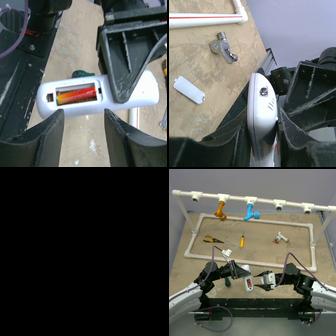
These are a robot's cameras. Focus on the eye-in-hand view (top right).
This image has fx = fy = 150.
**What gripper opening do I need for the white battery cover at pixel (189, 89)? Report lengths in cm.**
2.5 cm

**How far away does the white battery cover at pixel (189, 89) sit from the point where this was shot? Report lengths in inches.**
10.8 in

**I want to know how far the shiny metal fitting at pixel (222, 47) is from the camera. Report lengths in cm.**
35.6 cm

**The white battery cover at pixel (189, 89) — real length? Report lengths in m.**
0.065 m

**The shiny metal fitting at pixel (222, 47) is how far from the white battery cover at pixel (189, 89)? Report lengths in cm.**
13.3 cm

